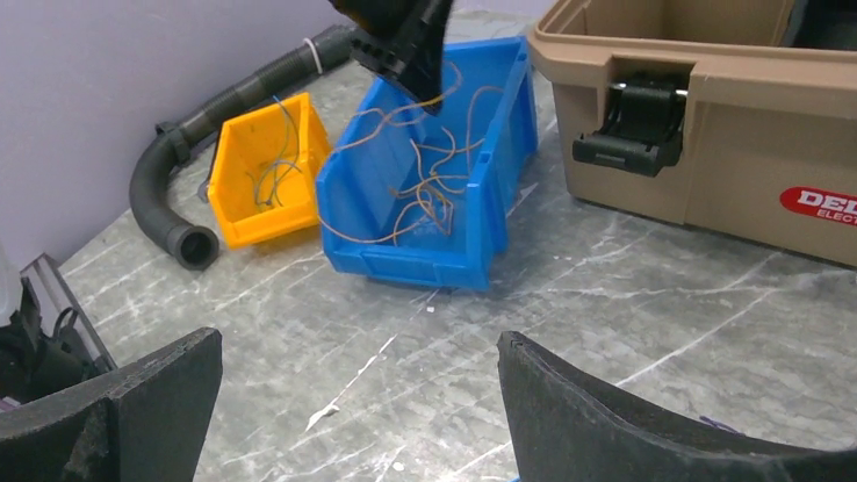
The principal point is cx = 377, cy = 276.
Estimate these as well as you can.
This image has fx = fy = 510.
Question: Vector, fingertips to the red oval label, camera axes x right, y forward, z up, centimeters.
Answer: (29.9, 18.0, 6.7)

